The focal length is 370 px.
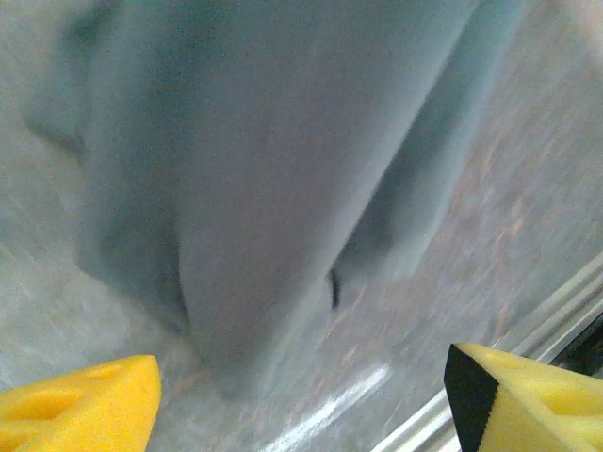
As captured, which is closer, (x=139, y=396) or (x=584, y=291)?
(x=139, y=396)

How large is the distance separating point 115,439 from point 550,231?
0.454 m

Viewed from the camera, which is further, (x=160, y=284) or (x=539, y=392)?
(x=160, y=284)

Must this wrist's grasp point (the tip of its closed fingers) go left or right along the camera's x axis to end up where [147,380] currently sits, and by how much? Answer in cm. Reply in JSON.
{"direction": "left", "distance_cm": 3.7}

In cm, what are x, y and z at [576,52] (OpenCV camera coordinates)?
(39.3, -24.6, 51.7)

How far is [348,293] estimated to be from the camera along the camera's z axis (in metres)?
0.295

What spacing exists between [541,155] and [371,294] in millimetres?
292

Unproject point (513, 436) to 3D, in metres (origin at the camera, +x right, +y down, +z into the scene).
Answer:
(0.039, 0.038, 0.066)

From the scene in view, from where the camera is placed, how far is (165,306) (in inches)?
9.61

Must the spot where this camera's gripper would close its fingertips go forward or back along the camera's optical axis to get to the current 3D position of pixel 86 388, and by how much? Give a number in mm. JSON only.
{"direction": "back", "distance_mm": 21}

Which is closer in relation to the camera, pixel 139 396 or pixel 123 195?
pixel 139 396

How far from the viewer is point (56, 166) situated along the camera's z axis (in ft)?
0.804

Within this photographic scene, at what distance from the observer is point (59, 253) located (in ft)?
0.763

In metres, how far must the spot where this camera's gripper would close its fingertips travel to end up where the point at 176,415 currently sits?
0.179

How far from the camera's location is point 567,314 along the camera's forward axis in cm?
37.5

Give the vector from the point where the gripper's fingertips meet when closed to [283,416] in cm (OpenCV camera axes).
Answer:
(-1.1, 9.6, 16.0)

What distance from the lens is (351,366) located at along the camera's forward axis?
0.280 m

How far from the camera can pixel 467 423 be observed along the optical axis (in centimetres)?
8.3

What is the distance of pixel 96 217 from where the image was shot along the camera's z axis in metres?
0.241

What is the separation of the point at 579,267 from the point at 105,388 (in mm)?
478

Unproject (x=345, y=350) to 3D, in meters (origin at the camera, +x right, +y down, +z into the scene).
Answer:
(0.037, 0.094, 0.282)

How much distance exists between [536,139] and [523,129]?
0.021 metres

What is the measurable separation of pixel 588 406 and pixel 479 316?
0.295 meters

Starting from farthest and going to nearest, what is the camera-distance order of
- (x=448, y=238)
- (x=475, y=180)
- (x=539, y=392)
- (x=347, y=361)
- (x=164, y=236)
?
(x=475, y=180)
(x=448, y=238)
(x=347, y=361)
(x=164, y=236)
(x=539, y=392)

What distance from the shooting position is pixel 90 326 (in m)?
0.228

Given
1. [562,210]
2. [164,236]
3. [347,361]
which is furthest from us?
[562,210]

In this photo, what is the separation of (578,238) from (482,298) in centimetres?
16.9
